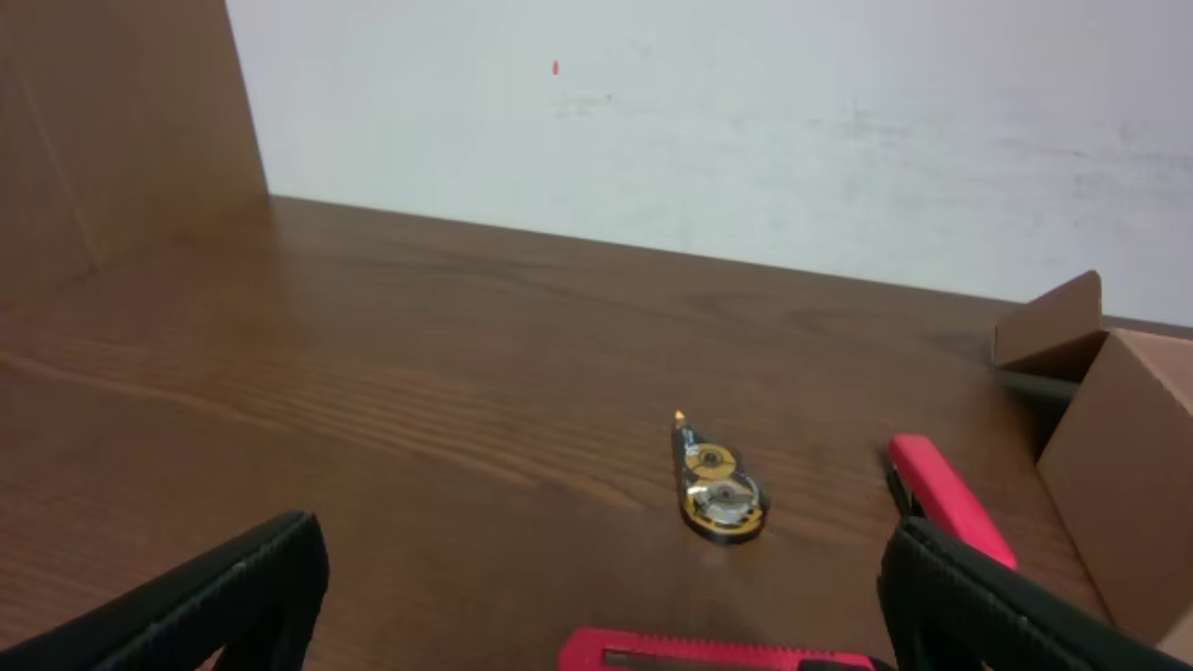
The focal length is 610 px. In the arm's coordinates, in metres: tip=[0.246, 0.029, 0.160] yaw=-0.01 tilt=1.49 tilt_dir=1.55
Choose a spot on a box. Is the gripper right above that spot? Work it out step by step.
Box: at (1115, 459)
Spot straight below the gripper: below the picture
Error right in the picture ≈ 0.267 m
Error up in the picture ≈ 0.163 m
Picture right, in the arm's axes = (cos(yaw), sin(yaw)) = (cos(-0.01), sin(-0.01)) = (1.000, -0.010)
Picture up, in the arm's axes = (-sin(yaw), cos(yaw)) = (0.010, 1.000)
Move = error right × picture right + error up × picture up = 0.267 × (1.000, -0.010) + 0.163 × (0.010, 1.000) = (0.269, 0.160) m
New position = tip + move = (0.246, 0.029) + (0.269, 0.160) = (0.515, 0.189) m
Length of the move = √(0.269² + 0.160²) = 0.313 m
Lined up (within 0.02 m)? 0.313 ≥ 0.02, so no
